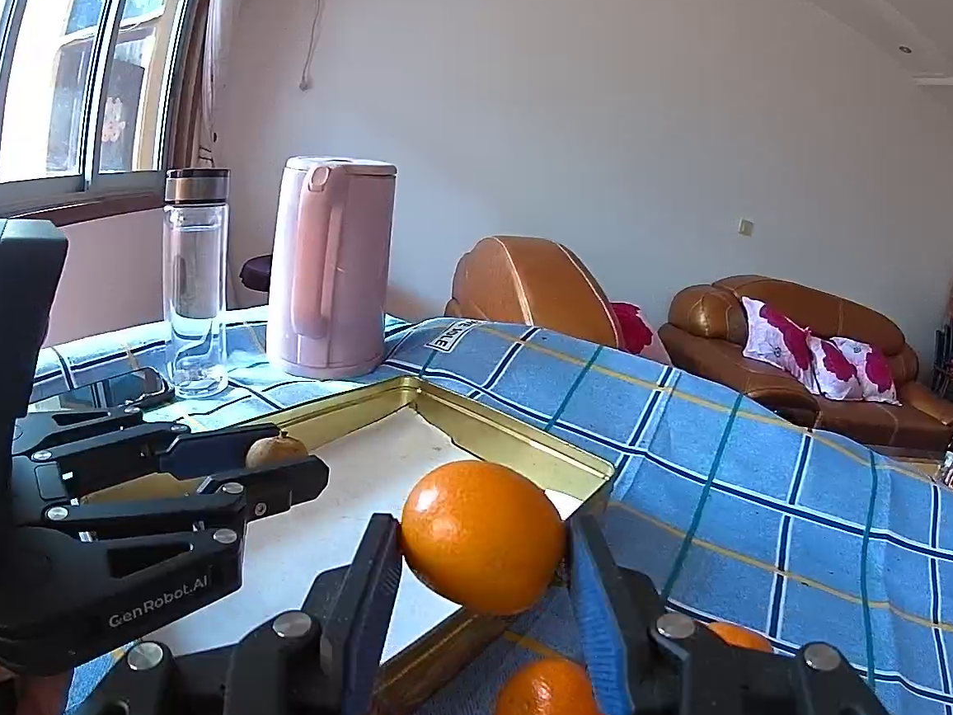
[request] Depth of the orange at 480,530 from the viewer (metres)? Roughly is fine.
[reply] Looks like 0.10m.
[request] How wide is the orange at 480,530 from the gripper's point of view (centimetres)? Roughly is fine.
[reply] Something like 4cm.
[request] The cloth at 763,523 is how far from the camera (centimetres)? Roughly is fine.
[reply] Close to 36cm.
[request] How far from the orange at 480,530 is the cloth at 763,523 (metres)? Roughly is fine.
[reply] approx 0.35m
